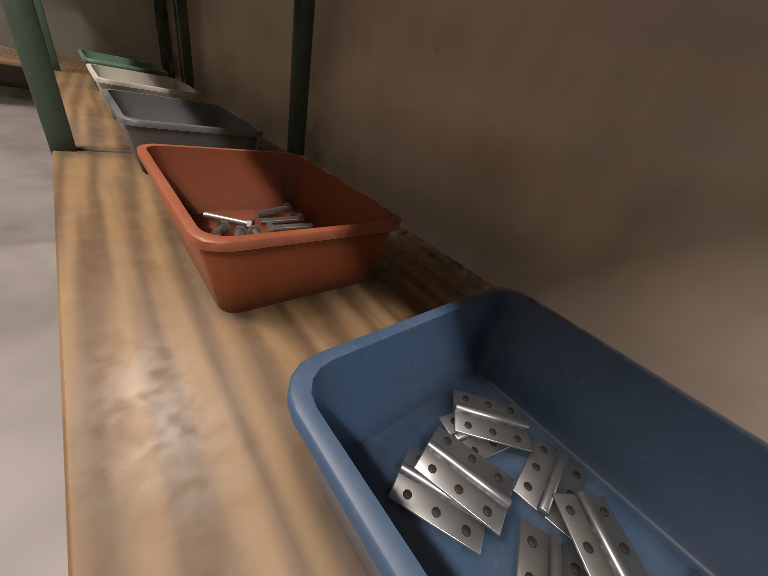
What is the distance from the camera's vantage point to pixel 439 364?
33.2cm

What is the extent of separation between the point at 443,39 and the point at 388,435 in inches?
30.78

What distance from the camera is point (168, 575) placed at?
0.655 ft

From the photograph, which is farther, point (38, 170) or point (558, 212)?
point (38, 170)

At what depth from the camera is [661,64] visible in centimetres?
43.6

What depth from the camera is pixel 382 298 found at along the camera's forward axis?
51.0 cm

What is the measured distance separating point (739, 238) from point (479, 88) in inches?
19.34

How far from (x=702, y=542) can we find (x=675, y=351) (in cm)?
31.0

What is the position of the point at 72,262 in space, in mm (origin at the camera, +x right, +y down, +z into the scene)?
(-420, -34, 422)

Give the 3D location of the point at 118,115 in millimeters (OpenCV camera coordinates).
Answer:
(-540, -351, 637)

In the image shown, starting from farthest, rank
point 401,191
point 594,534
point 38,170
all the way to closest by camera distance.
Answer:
point 38,170 → point 401,191 → point 594,534

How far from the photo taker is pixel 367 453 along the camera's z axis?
0.29m

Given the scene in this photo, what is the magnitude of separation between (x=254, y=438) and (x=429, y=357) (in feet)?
0.58

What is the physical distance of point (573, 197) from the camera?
0.55m

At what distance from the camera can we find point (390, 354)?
0.865 feet

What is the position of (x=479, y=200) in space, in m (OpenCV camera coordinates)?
(0.210, -0.192, 0.689)

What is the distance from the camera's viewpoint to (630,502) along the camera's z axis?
0.989 feet

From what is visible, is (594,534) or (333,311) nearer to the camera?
(594,534)

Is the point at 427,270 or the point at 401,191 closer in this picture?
the point at 427,270

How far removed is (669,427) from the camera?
0.28m

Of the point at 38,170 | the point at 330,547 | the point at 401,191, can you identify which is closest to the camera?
the point at 330,547

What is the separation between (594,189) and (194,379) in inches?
25.07

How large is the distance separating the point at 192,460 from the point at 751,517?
448 millimetres
